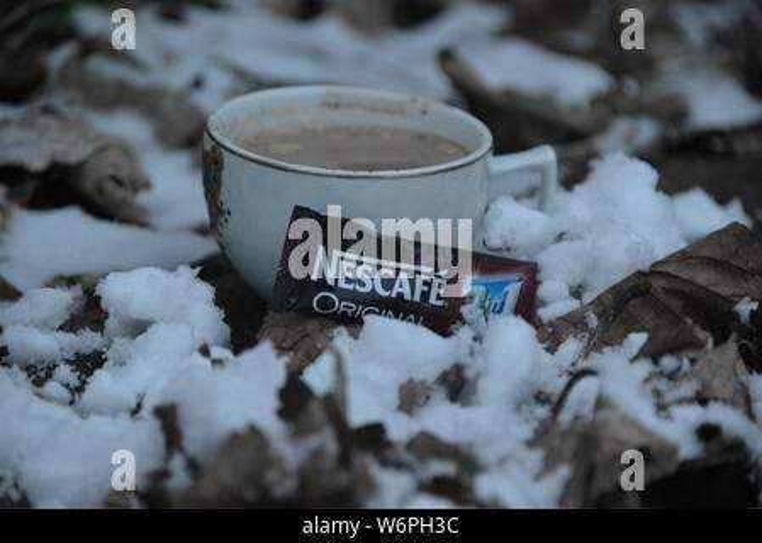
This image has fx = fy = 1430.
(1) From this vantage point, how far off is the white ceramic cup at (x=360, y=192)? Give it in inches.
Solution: 17.4 inches
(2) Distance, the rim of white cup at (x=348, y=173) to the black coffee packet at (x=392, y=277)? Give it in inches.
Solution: 1.4 inches
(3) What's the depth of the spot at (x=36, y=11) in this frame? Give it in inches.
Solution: 25.9 inches
